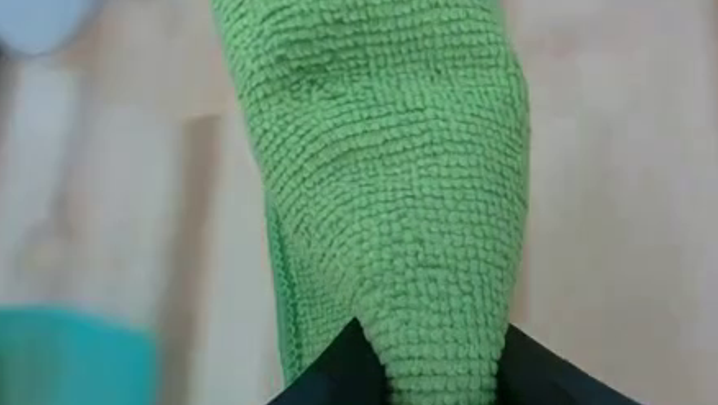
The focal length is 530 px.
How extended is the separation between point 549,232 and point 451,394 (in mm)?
188

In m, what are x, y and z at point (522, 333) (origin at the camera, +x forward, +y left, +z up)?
(0.084, -0.026, -0.021)

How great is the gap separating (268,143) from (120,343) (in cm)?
23.1

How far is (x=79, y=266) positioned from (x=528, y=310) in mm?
274

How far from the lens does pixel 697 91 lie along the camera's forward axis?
9.53 inches

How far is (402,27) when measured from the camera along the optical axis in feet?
0.323

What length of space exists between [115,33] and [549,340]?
13.84 inches

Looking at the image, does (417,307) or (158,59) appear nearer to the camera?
(417,307)

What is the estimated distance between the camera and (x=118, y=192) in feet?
1.129

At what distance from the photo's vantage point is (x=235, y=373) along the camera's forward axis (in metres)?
0.281

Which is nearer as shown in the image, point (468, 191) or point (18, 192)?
point (468, 191)

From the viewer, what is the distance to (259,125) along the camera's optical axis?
4.07 inches

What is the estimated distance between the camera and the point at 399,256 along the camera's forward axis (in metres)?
0.085

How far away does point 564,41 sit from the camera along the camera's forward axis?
27.0 cm

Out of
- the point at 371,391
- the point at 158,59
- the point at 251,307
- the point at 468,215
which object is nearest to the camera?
the point at 371,391

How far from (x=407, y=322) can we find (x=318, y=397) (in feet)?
0.069

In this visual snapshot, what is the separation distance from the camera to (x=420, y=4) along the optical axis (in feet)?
0.323

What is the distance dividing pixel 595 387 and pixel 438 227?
33 mm

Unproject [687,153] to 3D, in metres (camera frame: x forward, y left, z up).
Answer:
(0.236, -0.148, 0.022)

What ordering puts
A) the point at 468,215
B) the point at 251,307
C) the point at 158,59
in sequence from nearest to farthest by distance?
the point at 468,215 → the point at 251,307 → the point at 158,59

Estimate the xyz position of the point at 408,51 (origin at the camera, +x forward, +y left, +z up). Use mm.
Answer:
(99, -9, 28)

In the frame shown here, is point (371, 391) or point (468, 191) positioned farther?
point (468, 191)

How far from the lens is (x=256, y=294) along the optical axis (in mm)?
290
